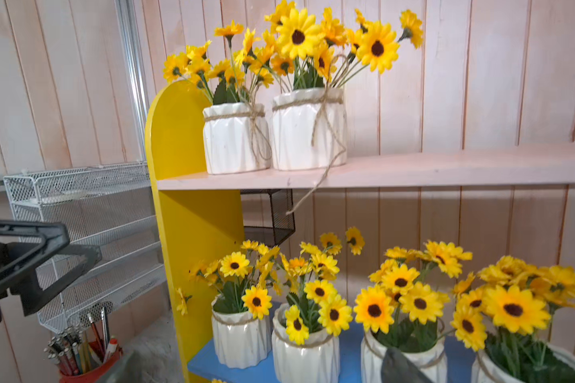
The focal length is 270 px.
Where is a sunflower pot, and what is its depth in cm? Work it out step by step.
Pixel: (307, 366)
Edges: (273, 350), (339, 350)
Apparent span = 339 - 273 = 66 px
Actual span ≈ 8.6 cm
Distance from the camera = focal length × actual span / apparent span = 270 × 8.6 / 66 = 35.2 cm
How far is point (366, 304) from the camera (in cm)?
26.3
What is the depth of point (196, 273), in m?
0.423
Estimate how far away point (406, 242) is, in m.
0.576
